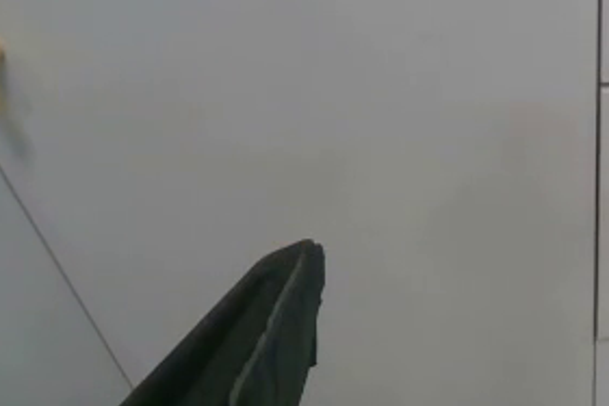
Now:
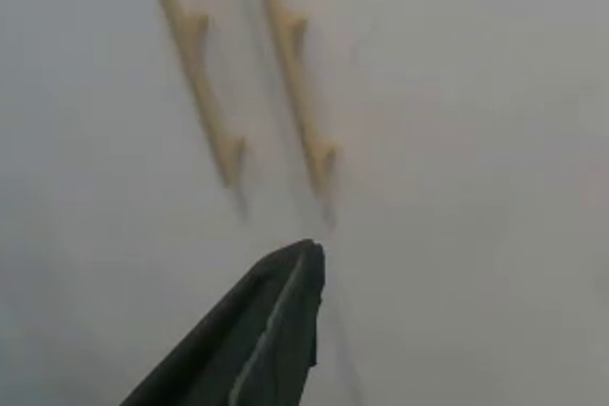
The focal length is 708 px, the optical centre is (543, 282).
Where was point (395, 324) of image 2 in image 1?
[140, 268]
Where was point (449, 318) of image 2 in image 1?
[204, 249]
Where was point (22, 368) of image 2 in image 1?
out of view
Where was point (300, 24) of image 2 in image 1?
out of view
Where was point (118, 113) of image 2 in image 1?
out of view
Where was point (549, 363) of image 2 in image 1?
[332, 282]
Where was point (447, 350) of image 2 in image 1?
[211, 288]
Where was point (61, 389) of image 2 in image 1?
out of view
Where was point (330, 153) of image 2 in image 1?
out of view
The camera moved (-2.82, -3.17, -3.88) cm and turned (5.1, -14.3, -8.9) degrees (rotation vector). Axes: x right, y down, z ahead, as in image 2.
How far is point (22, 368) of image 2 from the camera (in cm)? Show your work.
Same point in image 1: out of view, so can't triangulate
Depth by eye ~ 74.8 cm
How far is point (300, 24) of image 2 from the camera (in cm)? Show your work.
Same point in image 1: out of view, so can't triangulate
Depth by eye ~ 44.6 cm
